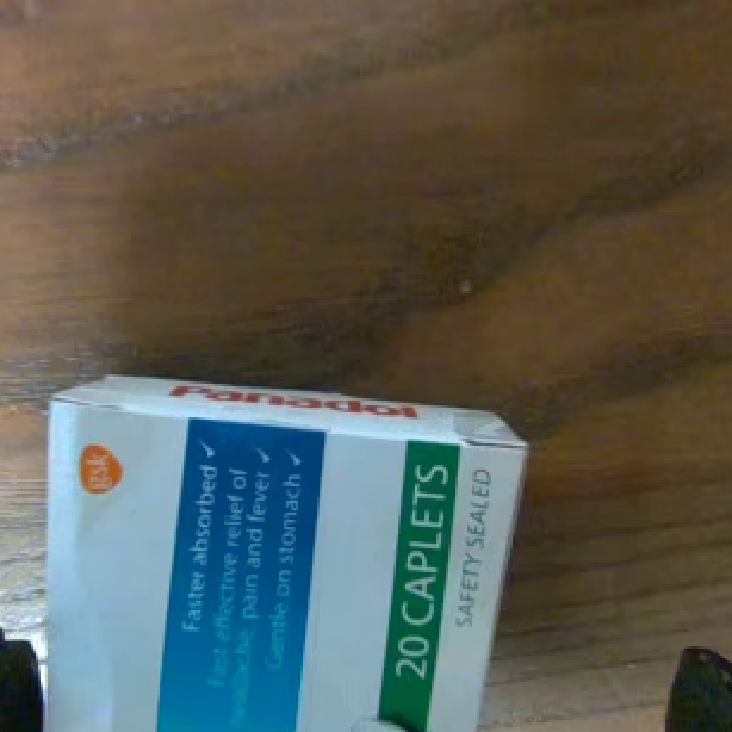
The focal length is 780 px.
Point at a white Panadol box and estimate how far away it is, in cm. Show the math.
Pixel: (282, 520)
Edges: (48, 615), (491, 627)
Size in the image = sqrt((491 - 48)^2 + (627 - 615)^2) = 443 px
Real size ≈ 4.8 cm
Depth = focal length * real size / size in the image = 780 * 4.8 / 443 = 8.5 cm
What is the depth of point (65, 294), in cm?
10.7
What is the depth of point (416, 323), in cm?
10.7
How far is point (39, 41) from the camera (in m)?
0.102
